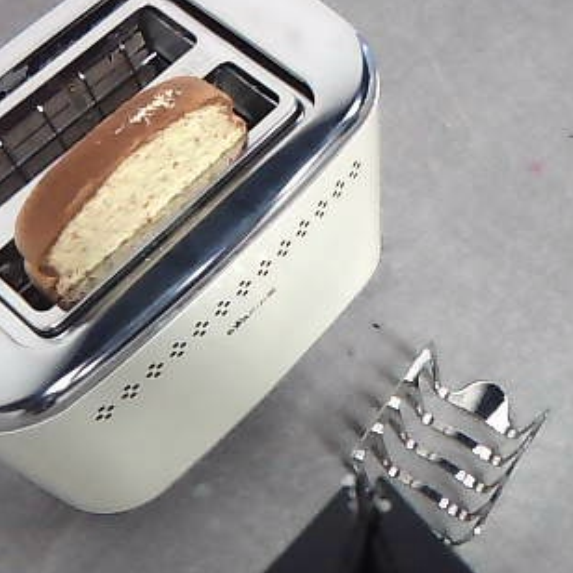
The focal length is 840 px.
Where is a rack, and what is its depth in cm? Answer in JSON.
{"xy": [445, 449], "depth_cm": 49.7}
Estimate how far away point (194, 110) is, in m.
0.332
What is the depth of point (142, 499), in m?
0.464
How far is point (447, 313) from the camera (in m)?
0.534
